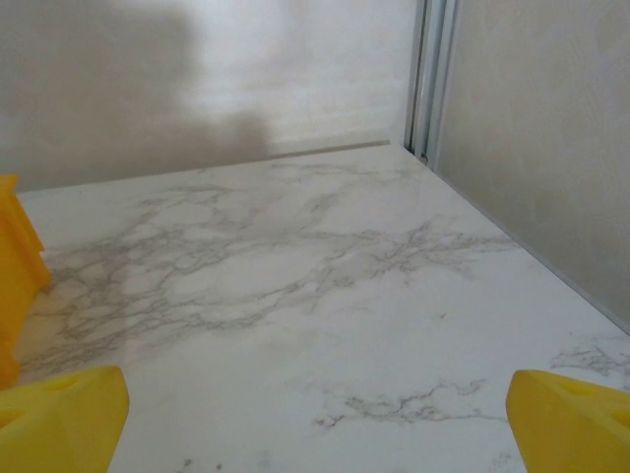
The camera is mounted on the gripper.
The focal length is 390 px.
- What's the camera's distance to the spot at pixel (129, 439), in cm? Leave out the unit.
= 19.4
- Which has the lower depth value, the spot at pixel (304, 130) or the yellow-orange bin at (15, 256)?
= yellow-orange bin at (15, 256)
- What is the depth value of the spot at pixel (442, 297), in cm? Leave out the unit.
= 27.4
- Range to the spot at pixel (301, 323), in cm? Leave out the unit.
= 25.6
- Which is nearer to us in this shot, the spot at pixel (409, 233) or the spot at pixel (15, 288)?
= spot at pixel (15, 288)
- What's the depth to the spot at pixel (123, 259), in cm? Leave out the unit.
= 31.8
- What distance is there between the yellow-orange bin at (15, 256) and the spot at pixel (301, 323), in cm? Leave out the unit.
= 19.7
- Between the spot at pixel (123, 259) and the spot at pixel (304, 130), what's the distance, in cm? Leave out the unit.
= 27.8
